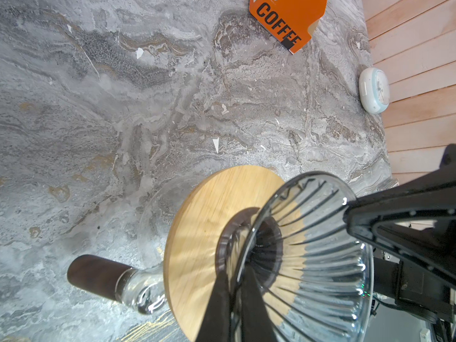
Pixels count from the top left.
[request] In this wrist-camera image, is the orange COFFEE stand near (291, 8) farther from the camera than the cone near (314, 260) or closer to it?
[reply] farther
[request] If someone slid the orange COFFEE stand near (291, 8) over to the cone near (314, 260), would it travel up or down in the frame?
[reply] down
[request] So in this frame, is the gripper off to the right or the left of the orange COFFEE stand near (291, 8)?
[reply] left
[request] Say the cone near (314, 260) slides left. Does it end up farther from the gripper? Write 1 for yes and 0 for no.
[reply] 0
